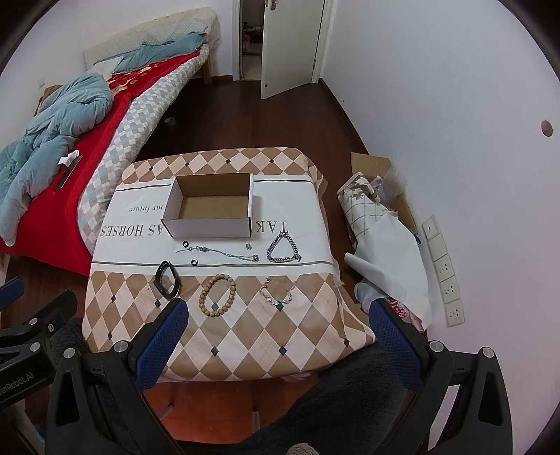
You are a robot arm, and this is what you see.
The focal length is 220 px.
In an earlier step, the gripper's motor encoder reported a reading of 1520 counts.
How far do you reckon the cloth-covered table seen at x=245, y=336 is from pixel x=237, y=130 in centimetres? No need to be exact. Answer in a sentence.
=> My estimate is 141 cm.
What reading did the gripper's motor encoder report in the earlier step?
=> The motor encoder reported a reading of 1520 counts.
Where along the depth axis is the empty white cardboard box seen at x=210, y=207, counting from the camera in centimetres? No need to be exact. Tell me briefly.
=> Depth: 49 cm.
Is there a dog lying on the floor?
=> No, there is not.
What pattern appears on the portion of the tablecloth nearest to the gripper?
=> It bears a pattern of brown and cream diamonds.
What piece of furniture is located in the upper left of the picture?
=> It is a bed.
